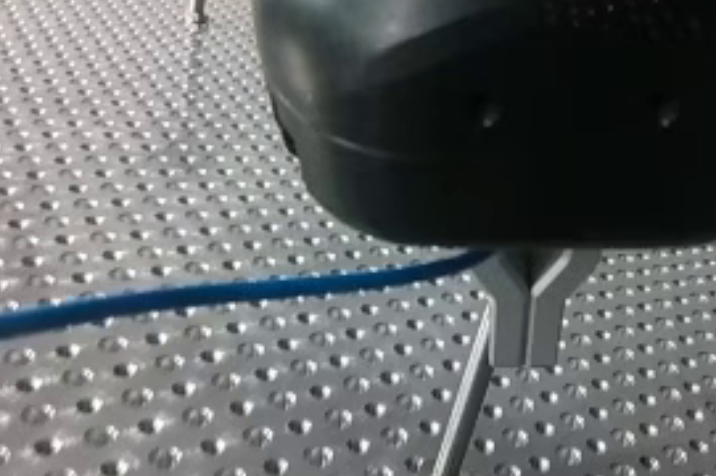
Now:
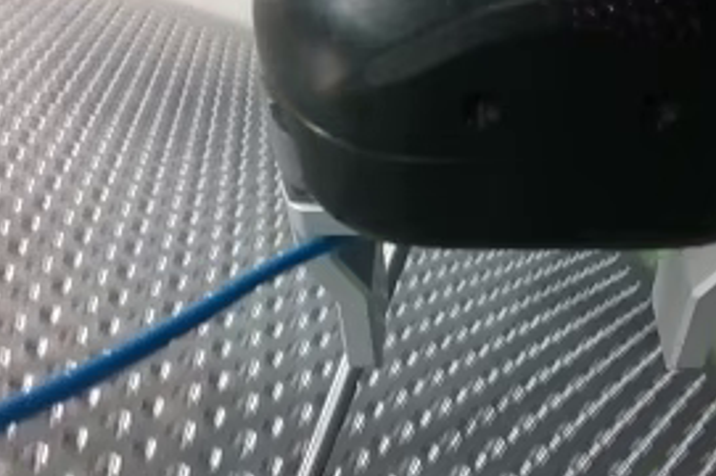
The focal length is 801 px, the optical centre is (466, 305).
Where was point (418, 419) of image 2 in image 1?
[593, 444]
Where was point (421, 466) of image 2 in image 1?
out of view
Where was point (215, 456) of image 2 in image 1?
[363, 444]
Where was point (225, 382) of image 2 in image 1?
[397, 378]
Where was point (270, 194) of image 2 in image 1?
hidden
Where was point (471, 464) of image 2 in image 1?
out of view
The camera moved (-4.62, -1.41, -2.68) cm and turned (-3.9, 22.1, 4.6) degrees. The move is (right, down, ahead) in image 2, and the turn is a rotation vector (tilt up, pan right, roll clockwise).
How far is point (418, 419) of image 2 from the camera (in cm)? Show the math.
In image 1: (593, 444)
Lens distortion: small
Without the rotation = (593, 444) rotated by (3.9, -22.1, -4.6) degrees = (289, 391)
Parallax in x = 289 - 418 = -129 px
Pixels from centre = 289 - 466 = -177 px
Depth = (focal length * move right - pixels from centre * move ahead) / parallax = (801 * (-4.62) - (-177) * (-2.68)) / (-129) = (-3700.62 - 474.36) / (-129) = -4174.98 / (-129) = 32.4 cm
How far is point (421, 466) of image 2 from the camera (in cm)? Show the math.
In image 1: out of view, so can't triangulate
Depth by eye ≈ 29.6 cm
